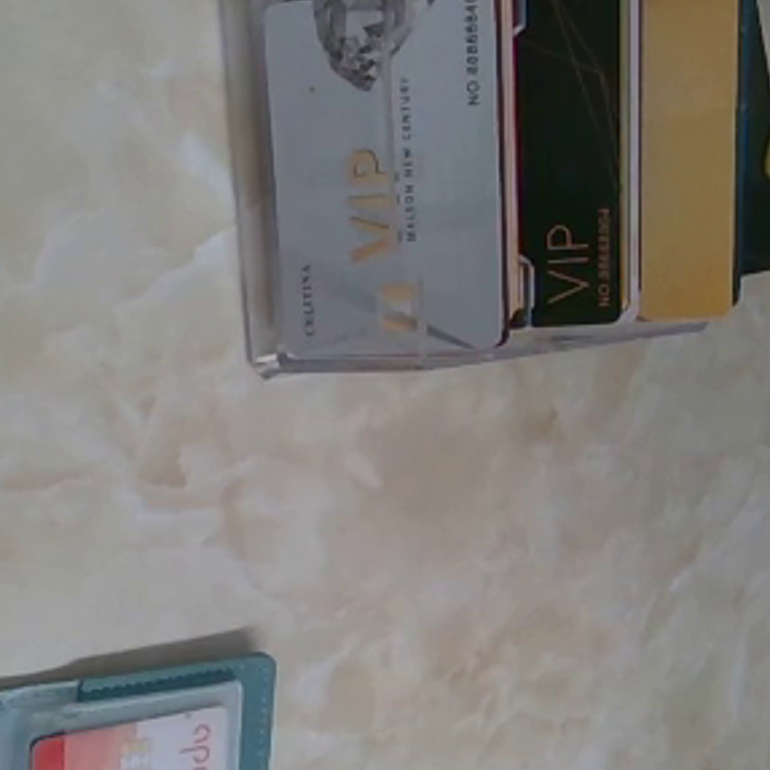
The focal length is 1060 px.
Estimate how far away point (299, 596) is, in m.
0.302
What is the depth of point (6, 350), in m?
0.237
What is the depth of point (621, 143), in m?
0.267
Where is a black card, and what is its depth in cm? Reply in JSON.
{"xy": [570, 49], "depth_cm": 26.0}
